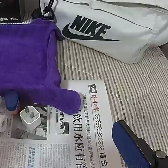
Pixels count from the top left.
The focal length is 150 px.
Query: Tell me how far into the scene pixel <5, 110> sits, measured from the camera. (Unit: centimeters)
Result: Depth: 23.9 cm.
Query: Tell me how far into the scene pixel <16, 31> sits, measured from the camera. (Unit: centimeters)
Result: Depth: 35.0 cm.
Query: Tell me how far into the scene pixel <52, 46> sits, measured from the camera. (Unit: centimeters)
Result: Depth: 31.9 cm.
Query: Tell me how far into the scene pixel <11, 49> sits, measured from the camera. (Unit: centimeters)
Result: Depth: 33.0 cm.
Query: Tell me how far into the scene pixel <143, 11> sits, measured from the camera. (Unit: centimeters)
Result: Depth: 29.4 cm.
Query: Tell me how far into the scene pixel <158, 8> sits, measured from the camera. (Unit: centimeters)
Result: Depth: 27.7 cm.
